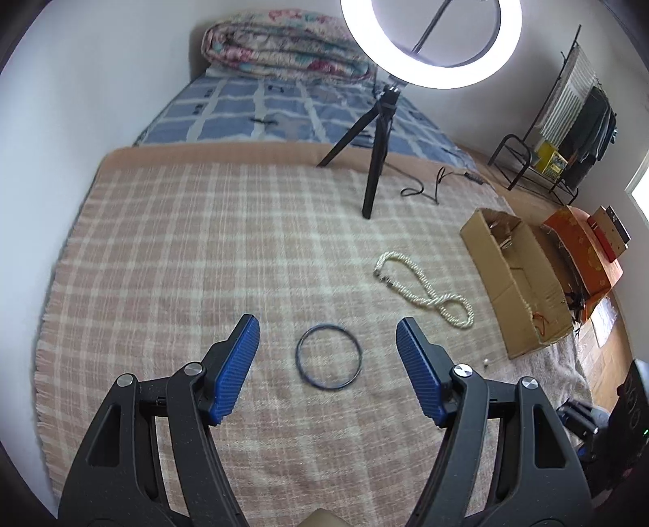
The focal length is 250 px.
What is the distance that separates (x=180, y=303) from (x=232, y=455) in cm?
16.4

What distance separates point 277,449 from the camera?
0.565 ft

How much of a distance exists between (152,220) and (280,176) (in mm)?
212

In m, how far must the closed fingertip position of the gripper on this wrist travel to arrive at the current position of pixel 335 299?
0.15

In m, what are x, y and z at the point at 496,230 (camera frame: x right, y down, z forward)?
(0.335, -0.050, 0.405)

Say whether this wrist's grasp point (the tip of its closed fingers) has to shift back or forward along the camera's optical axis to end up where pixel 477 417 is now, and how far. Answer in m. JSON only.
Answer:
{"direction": "back", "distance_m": 0.081}

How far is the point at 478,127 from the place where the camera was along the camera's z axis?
1.61 m

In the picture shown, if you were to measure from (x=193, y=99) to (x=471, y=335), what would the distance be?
91.6cm

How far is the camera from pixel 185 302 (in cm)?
23.3

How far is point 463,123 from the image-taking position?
1.58 meters

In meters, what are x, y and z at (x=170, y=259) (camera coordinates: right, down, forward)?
(-0.183, 0.005, 0.256)

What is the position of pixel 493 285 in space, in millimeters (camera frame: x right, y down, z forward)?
(263, 47, 327)

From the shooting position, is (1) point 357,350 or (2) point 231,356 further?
(1) point 357,350

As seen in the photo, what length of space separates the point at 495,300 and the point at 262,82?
0.97m

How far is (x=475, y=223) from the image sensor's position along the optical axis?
1.210 feet

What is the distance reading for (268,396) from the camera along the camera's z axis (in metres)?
0.20

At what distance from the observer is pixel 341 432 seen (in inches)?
7.62

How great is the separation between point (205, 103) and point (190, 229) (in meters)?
0.54

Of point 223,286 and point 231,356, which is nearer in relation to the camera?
point 231,356

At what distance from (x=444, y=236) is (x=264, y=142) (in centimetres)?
37.7

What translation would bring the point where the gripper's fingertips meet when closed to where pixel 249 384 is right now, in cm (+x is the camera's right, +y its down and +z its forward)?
(-7.1, 8.5, 7.3)

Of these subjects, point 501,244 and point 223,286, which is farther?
point 501,244

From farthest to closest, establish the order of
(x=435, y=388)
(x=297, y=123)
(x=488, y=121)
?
(x=488, y=121), (x=297, y=123), (x=435, y=388)

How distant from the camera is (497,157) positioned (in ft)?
5.85

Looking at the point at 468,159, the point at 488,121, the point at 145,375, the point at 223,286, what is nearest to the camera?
the point at 145,375

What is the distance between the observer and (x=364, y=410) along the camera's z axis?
212 mm

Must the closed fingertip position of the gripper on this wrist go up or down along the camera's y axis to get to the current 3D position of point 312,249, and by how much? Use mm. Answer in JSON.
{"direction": "up", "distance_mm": 43}
